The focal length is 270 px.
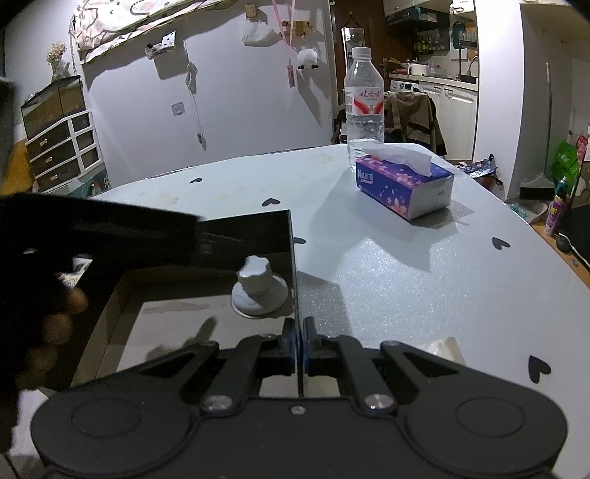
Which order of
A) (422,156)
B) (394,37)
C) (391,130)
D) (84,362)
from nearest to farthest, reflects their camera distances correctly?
1. (84,362)
2. (422,156)
3. (391,130)
4. (394,37)

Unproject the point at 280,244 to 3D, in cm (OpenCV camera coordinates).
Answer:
(-1.9, -1.0, 25.0)

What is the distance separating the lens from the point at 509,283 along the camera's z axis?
222 millimetres

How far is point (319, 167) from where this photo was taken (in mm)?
500

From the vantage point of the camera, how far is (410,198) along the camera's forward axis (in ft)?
0.990

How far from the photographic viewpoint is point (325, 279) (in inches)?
10.24

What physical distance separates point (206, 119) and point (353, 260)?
3.486 ft

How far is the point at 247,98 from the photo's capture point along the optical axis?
3.269 feet

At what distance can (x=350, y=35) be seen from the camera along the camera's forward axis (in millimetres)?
2296

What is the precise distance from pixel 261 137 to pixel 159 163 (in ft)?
1.628

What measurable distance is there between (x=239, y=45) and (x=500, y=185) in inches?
62.24

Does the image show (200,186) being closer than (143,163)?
Yes

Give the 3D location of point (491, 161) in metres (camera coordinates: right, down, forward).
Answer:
(1.160, -0.572, 1.308)

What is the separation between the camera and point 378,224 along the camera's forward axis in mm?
327

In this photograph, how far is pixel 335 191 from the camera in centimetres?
41.2

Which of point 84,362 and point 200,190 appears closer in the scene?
point 84,362

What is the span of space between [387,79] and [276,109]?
2.277 m

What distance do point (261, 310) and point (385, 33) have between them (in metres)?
3.438

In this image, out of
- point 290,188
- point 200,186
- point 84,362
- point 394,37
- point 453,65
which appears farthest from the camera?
point 394,37

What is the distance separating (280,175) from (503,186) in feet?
4.959

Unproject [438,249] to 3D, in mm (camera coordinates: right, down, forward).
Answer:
(151, -7, 277)

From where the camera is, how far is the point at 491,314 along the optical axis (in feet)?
0.652
